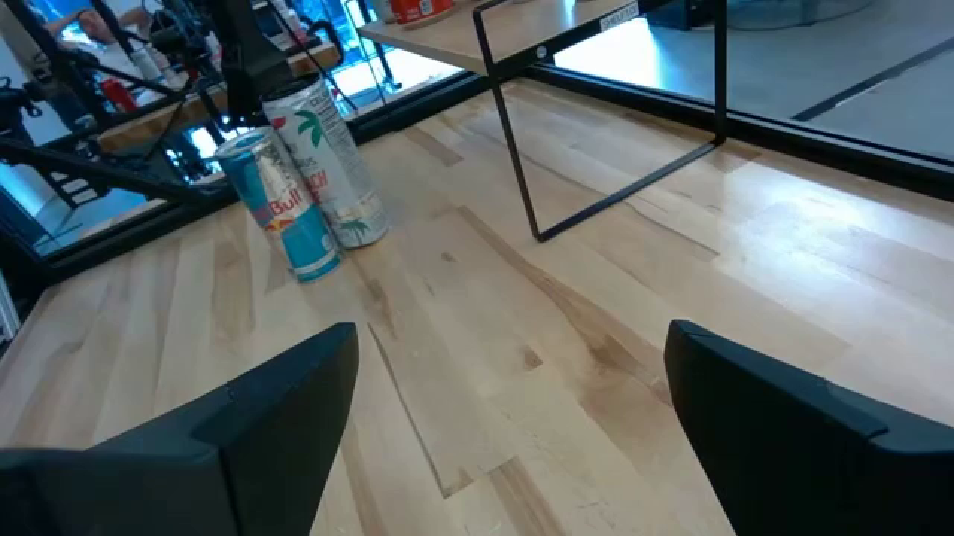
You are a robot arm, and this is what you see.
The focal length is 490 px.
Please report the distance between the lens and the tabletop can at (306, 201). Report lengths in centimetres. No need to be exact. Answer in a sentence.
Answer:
The camera sees the tabletop can at (306, 201) at a depth of 44 centimetres.
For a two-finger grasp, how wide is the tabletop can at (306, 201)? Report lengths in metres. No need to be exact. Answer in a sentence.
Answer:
A gripper closing on the tabletop can at (306, 201) needs an opening of about 0.05 metres.
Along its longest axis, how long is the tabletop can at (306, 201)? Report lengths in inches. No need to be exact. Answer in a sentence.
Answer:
The true length of the tabletop can at (306, 201), not its pixel size, is 5 inches.
